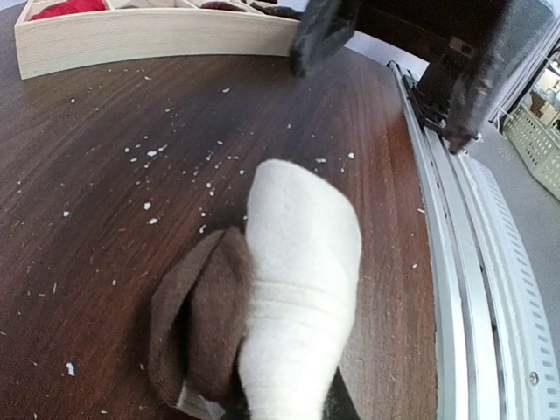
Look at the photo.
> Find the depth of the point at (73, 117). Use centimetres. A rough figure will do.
15 centimetres
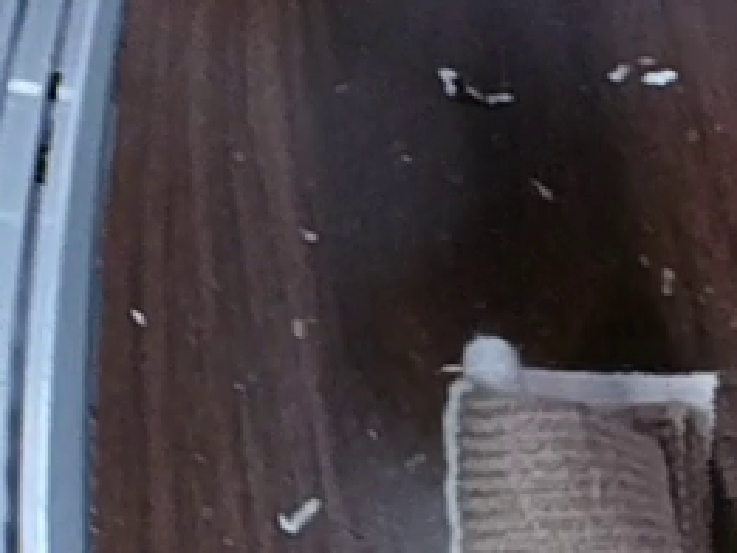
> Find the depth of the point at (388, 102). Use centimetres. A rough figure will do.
17 centimetres
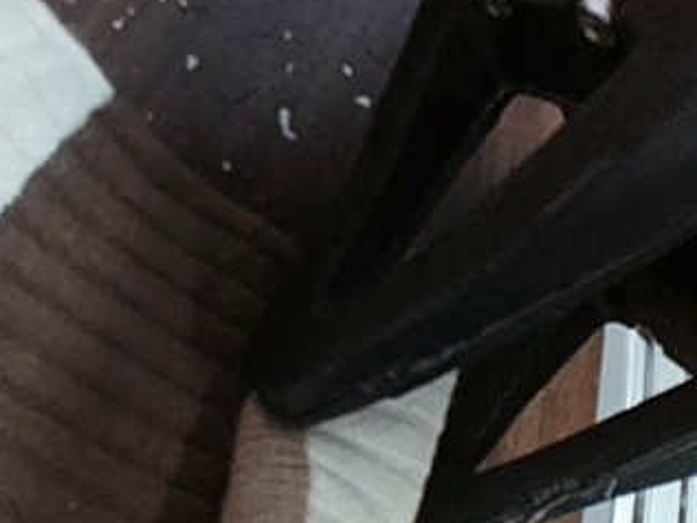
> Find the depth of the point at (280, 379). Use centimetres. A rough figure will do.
9 centimetres
